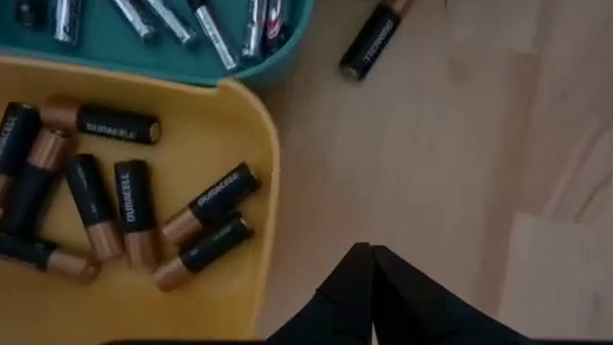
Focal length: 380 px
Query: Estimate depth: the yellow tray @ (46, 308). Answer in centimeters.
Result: 15.9cm
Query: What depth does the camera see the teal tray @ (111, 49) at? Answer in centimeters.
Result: 17.9cm
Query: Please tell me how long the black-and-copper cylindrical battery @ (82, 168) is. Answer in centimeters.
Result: 4.9cm
